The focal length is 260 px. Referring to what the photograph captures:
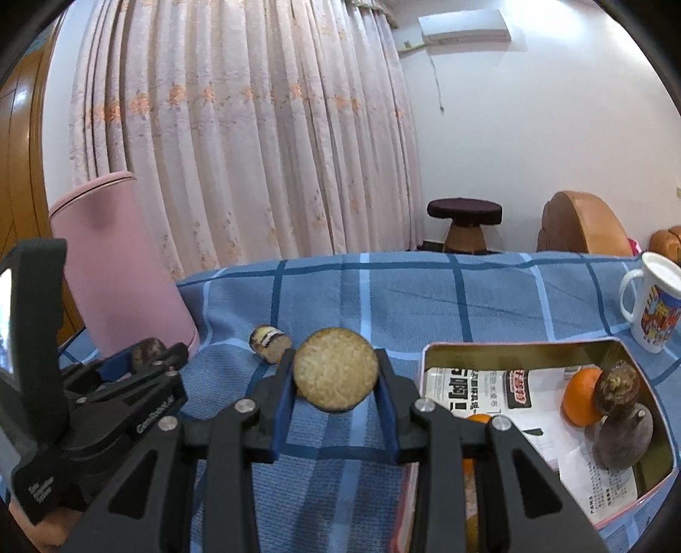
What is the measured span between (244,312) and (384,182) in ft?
6.124

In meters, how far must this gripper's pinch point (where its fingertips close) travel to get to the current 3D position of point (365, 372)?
0.034

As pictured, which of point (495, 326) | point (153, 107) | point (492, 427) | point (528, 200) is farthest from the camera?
point (528, 200)

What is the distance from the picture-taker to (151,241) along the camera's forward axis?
23.4cm

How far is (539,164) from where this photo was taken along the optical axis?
4.888 feet

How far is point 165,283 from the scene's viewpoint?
0.252m

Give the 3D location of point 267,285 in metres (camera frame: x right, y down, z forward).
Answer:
(-0.078, -0.007, 0.310)

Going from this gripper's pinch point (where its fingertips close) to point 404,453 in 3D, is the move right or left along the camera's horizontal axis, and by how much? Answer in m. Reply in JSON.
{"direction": "right", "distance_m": 0.020}

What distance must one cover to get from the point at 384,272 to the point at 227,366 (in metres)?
0.195

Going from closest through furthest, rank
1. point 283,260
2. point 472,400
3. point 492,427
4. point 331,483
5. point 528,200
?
point 492,427 → point 331,483 → point 472,400 → point 283,260 → point 528,200

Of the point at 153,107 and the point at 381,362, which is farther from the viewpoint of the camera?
the point at 153,107

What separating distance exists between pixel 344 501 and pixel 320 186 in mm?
1434

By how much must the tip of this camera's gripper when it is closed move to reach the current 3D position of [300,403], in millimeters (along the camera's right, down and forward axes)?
(-28, 57, 73)

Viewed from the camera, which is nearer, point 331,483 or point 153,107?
point 331,483

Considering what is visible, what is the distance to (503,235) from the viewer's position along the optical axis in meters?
2.026

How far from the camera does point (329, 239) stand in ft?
4.592

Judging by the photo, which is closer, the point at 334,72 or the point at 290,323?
the point at 290,323

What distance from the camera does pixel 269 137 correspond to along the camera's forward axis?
105.2cm

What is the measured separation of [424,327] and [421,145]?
96.84 inches

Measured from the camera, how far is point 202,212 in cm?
88.5

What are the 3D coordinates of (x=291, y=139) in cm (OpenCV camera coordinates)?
(-20.3, -76.0, 113.4)

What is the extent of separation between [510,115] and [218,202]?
232.6 cm

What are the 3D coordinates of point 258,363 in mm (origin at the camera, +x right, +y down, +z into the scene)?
(-75, 73, 252)

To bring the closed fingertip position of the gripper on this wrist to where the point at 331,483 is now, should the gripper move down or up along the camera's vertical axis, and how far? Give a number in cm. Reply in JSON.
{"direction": "down", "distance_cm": 8.3}

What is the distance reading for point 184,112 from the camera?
695 mm

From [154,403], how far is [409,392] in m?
0.116

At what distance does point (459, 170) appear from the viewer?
6.631ft
